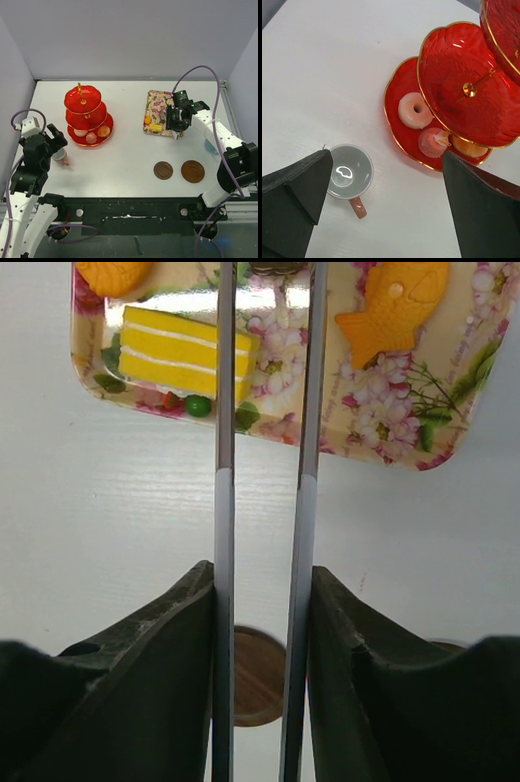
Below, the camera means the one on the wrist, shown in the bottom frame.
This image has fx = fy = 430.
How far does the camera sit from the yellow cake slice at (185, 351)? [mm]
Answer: About 205 millimeters from the camera.
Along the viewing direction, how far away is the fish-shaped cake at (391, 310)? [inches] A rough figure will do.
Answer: Roughly 8 inches.
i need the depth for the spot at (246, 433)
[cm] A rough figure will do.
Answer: The camera is 23 centimeters from the spot at (246, 433).
